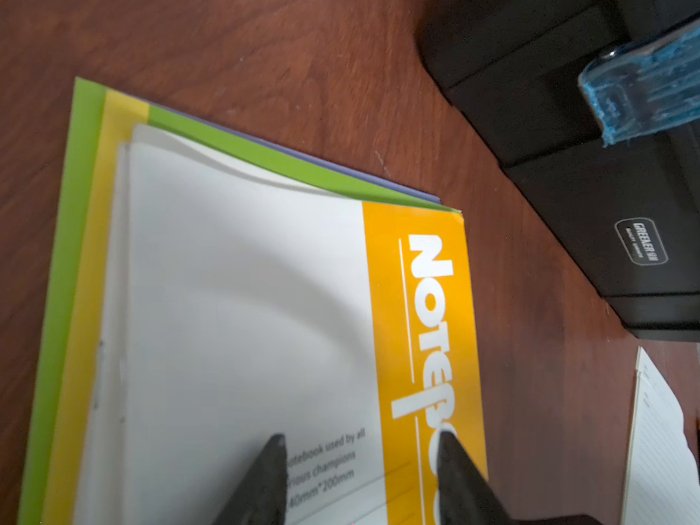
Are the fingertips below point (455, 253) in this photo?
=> yes
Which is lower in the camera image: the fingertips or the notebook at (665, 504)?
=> the notebook at (665, 504)
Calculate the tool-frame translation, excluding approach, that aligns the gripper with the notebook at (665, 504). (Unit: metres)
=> right by 0.298, then down by 0.293
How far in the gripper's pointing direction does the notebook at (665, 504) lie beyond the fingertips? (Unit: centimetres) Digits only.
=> 14.7
